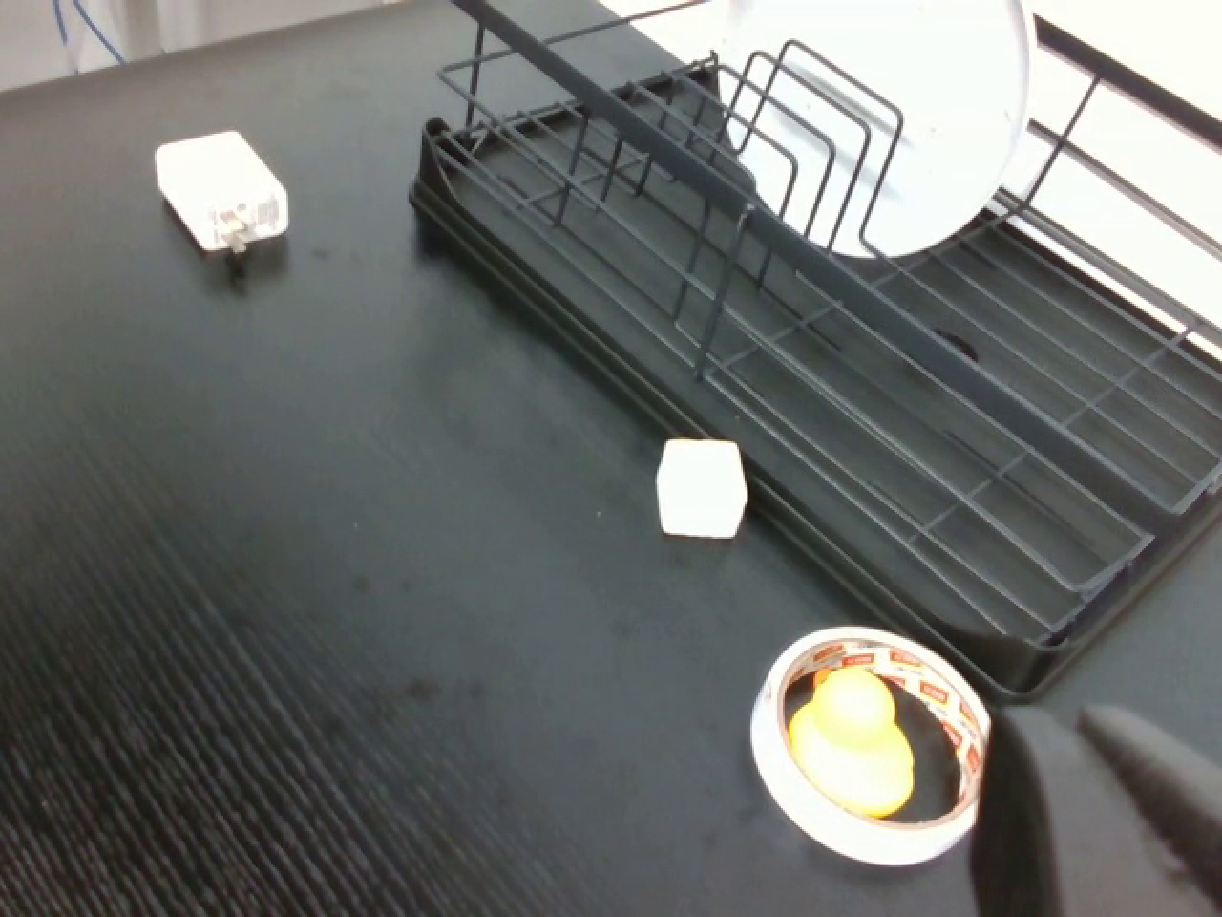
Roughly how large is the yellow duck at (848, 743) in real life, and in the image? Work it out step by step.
True span ≈ 5.4 cm
Edge pixels: (825, 677), (875, 816)
Span in pixels = sqrt((875 - 825)^2 + (816 - 677)^2) = 148 px
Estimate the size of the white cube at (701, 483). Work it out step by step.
True span ≈ 4.4 cm
Edge pixels: (701, 442), (701, 537)
Span in pixels = 537 - 442 = 95 px
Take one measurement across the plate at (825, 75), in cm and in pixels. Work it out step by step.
True span ≈ 17.3 cm
Edge pixels: (728, 128), (1024, 128)
Span in pixels = 1024 - 728 = 296 px
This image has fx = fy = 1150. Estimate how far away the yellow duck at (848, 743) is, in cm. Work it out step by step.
Distance = focal length * true span / span in pixels = 1150 * 5.4 / 148 = 42.0 cm
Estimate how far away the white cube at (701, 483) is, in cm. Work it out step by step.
Distance = focal length * true span / span in pixels = 1150 * 4.4 / 95 = 53.3 cm
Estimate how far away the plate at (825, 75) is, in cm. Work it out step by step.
Distance = focal length * true span / span in pixels = 1150 * 17.3 / 296 = 67.2 cm
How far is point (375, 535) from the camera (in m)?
0.499
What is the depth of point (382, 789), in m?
0.427
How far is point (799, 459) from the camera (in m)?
0.560
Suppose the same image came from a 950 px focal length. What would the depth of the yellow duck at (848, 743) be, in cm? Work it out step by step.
Distance = focal length * true span / span in pixels = 950 * 5.4 / 148 = 34.7 cm
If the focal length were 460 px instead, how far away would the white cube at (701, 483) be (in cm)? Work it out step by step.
Distance = focal length * true span / span in pixels = 460 * 4.4 / 95 = 21.3 cm
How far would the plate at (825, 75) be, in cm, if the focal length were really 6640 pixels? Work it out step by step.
Distance = focal length * true span / span in pixels = 6640 * 17.3 / 296 = 388.1 cm
